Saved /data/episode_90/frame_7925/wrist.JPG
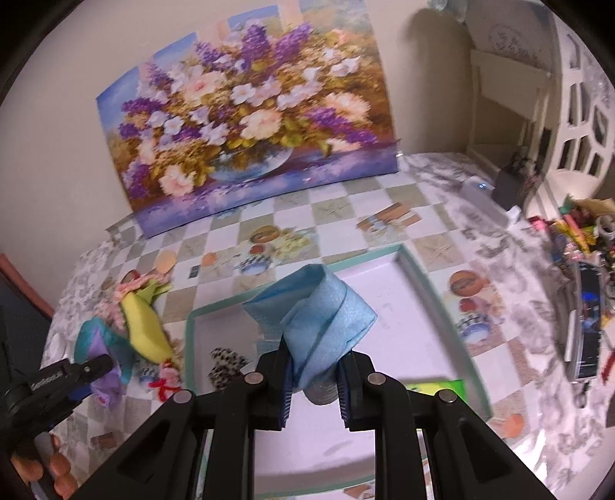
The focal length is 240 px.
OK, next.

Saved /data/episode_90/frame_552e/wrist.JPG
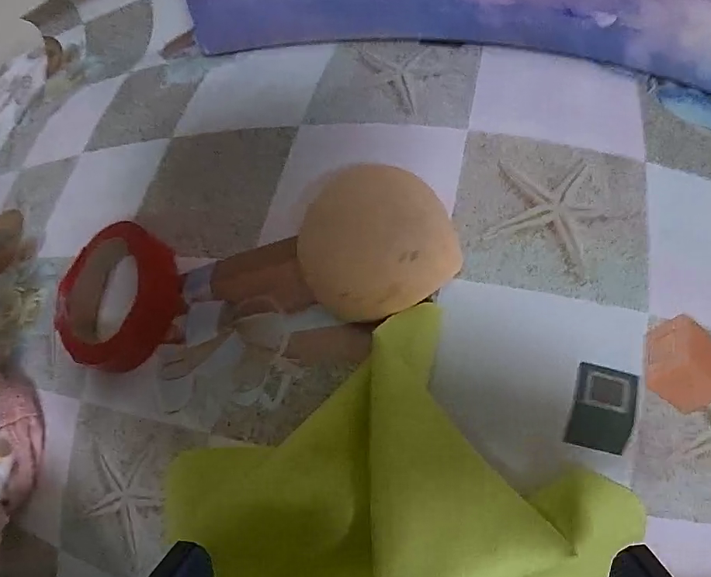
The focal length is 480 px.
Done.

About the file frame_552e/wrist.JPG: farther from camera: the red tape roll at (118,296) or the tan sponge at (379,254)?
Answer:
the red tape roll
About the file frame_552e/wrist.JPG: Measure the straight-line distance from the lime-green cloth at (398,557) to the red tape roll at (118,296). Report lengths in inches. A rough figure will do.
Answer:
6 in
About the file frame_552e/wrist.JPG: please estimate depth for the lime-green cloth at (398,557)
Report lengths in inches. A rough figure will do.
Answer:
4 in
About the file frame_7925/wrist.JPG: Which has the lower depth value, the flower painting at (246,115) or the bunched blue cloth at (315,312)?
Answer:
the bunched blue cloth
